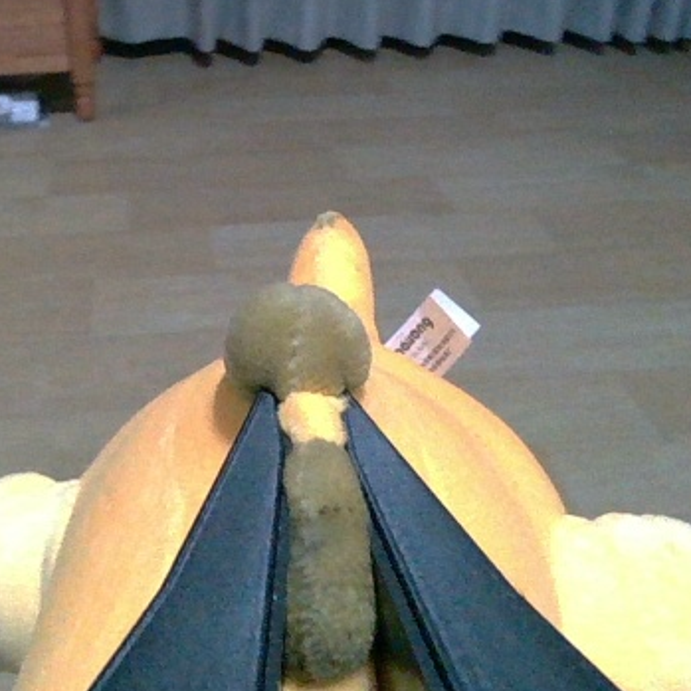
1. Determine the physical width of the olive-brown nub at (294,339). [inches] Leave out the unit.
0.7
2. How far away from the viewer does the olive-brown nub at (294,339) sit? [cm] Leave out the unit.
9.5
